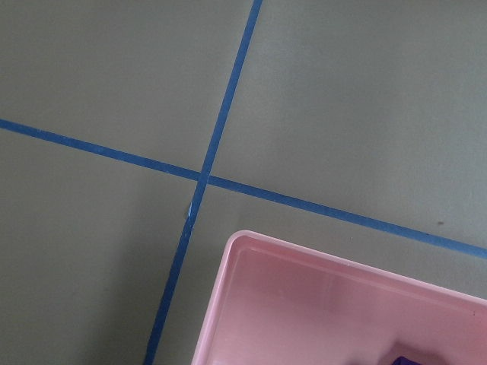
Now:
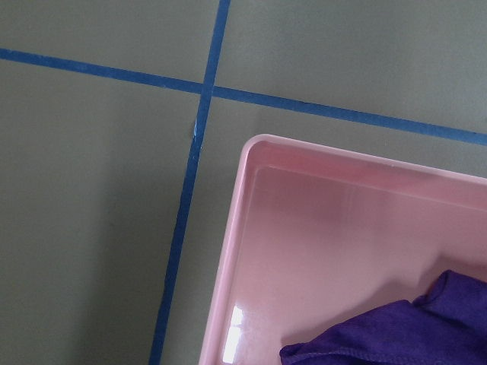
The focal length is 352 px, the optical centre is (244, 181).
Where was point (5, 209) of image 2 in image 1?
[11, 267]
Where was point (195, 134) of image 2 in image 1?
[189, 215]
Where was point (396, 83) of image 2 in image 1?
[362, 186]
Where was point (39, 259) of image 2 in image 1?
[35, 317]
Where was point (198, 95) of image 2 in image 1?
[196, 182]
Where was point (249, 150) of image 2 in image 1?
[233, 241]
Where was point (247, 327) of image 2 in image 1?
out of view
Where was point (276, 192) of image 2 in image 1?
[255, 272]
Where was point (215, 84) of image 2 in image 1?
[211, 173]
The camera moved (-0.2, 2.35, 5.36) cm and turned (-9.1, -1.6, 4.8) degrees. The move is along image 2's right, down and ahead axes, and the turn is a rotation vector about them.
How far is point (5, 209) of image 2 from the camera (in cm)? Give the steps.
In image 1: (11, 267)
Lens distortion: small
Corrected for the turn = (11, 267) rotated by (9.1, 1.6, -4.8) degrees = (37, 226)
Parallax in x = 37 - 5 = 32 px
Pixels from centre = 37 - 244 = -207 px
Depth = (focal length * move right - pixels from centre * move ahead) / parallax = (352 * (-0.2) - (-207) * 5.36) / 32 = (-70.4 - (-1109.52)) / 32 = 1039.12 / 32 = 32.5 cm
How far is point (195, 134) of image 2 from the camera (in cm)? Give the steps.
In image 1: (189, 215)
Lens distortion: small
Corrected for the turn = (189, 215) rotated by (9.1, 1.6, -4.8) degrees = (200, 163)
Parallax in y = 163 - 134 = 29 px
Pixels from centre = 163 - 181 = -18 px
Depth = (focal length * move down - pixels from centre * move ahead) / parallax = (352 * 2.35 - (-18) * 5.36) / 29 = (827.2 - (-96.48)) / 29 = 923.68 / 29 = 31.9 cm
